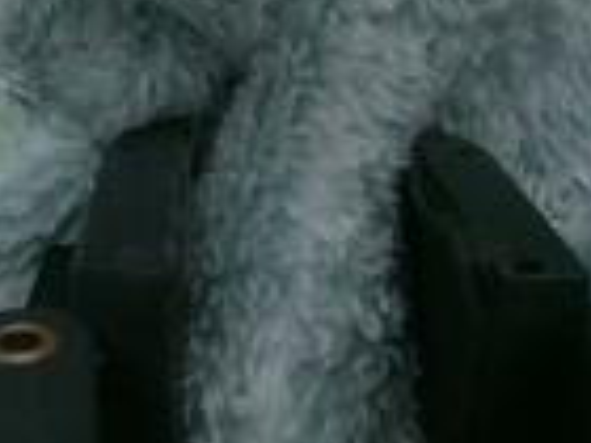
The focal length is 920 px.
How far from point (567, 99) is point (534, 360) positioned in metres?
0.052

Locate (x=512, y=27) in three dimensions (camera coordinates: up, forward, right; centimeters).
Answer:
(2.3, 10.9, 2.5)

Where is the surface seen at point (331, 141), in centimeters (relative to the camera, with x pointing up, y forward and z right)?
(0.8, 9.0, 0.3)

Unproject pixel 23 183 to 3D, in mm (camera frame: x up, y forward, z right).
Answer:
(4, 90, -27)

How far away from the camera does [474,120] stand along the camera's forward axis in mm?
106

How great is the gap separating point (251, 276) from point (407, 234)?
0.61 inches

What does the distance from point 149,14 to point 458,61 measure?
3.5 centimetres

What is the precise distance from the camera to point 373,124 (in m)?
0.092

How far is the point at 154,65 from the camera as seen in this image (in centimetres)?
9.9

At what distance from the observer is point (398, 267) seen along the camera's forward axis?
0.088 m

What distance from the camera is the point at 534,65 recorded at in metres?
0.112

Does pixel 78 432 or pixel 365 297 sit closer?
pixel 78 432

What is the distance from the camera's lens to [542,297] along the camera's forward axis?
0.070 metres

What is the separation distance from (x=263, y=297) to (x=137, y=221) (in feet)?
0.048

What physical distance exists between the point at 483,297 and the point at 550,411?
0.011 metres

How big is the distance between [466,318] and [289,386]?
17 millimetres

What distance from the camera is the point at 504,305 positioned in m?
0.070

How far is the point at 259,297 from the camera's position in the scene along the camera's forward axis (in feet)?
0.275

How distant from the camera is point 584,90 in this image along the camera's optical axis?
116mm
